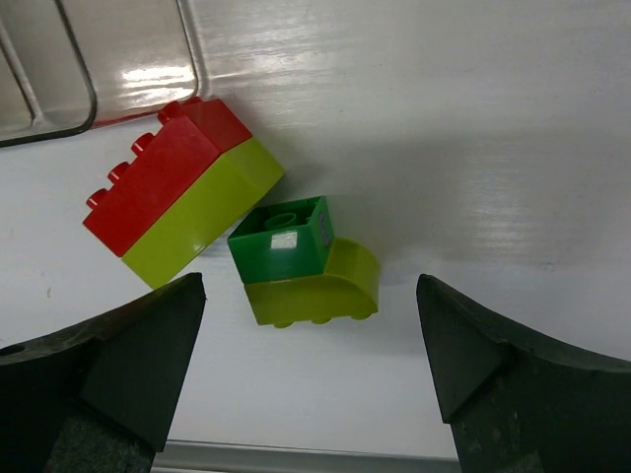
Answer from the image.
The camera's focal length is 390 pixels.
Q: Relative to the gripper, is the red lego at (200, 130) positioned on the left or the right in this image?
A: left
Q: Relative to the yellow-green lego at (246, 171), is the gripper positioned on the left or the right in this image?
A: right
